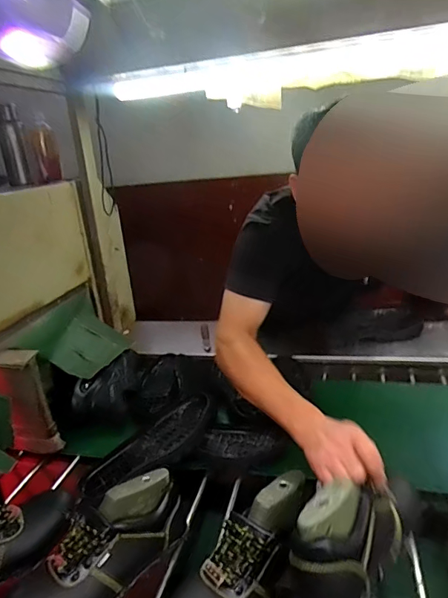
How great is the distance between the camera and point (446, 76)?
3.187ft

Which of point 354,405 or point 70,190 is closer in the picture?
point 354,405

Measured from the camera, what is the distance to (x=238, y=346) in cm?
76.7

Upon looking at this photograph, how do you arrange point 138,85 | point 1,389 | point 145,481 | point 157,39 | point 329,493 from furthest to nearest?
point 138,85 → point 157,39 → point 1,389 → point 145,481 → point 329,493

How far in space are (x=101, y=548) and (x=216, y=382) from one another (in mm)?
491

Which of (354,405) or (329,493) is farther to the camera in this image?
(354,405)

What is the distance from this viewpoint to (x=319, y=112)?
71.0cm

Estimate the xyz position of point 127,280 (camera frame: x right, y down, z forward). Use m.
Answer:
(-0.325, -0.062, 1.447)

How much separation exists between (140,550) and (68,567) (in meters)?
0.101

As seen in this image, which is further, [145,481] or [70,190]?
[70,190]

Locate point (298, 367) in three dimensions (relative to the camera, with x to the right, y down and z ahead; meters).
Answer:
(0.193, 0.177, 1.128)

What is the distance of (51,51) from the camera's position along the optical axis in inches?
38.71

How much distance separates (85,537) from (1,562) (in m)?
0.155

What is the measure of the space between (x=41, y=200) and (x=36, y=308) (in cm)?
25.2

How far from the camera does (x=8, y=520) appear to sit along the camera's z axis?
65.0 cm

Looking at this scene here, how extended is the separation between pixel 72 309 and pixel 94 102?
551 millimetres

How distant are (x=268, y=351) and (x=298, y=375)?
96 mm

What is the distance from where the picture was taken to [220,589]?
0.533m

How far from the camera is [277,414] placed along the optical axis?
2.296ft

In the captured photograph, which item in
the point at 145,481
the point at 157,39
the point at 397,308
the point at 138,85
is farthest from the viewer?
the point at 397,308

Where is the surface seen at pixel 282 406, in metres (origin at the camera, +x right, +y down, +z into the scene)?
(0.094, 0.173, 0.699)

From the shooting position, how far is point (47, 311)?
40.67 inches

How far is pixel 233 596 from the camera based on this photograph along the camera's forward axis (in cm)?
53.4
